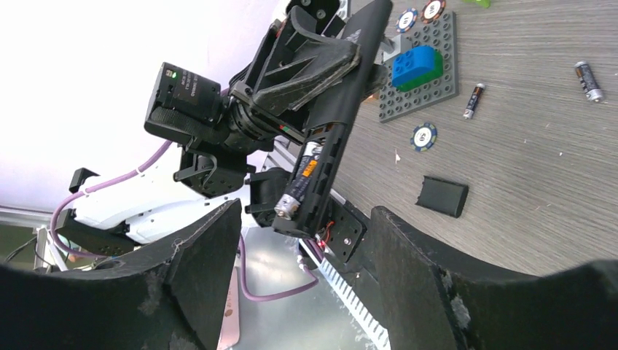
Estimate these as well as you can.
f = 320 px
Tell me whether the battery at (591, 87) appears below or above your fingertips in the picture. In the picture, the battery at (591, 87) is above the fingertips.
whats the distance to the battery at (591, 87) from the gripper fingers My estimate: 30.0 centimetres.
